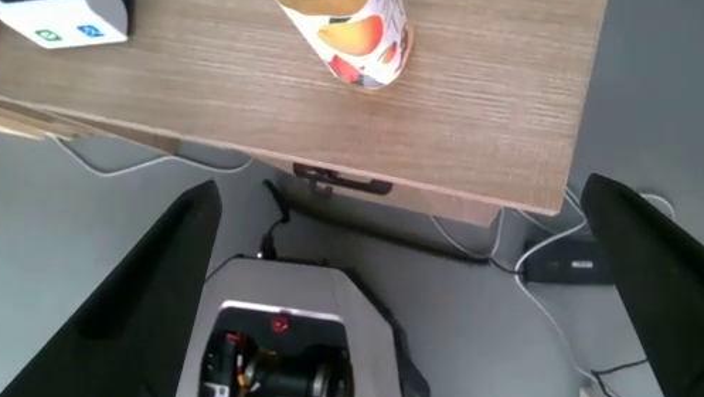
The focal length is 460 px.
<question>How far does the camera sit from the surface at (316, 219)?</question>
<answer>1112 mm</answer>
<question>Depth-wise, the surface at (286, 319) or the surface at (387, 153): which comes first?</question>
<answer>the surface at (387, 153)</answer>
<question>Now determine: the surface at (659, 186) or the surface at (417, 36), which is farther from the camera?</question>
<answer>the surface at (659, 186)</answer>
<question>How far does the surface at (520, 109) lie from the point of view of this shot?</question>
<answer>349 mm</answer>
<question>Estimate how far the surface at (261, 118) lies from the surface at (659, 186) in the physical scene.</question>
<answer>933 mm</answer>
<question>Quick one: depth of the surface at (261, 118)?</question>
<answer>398 mm</answer>
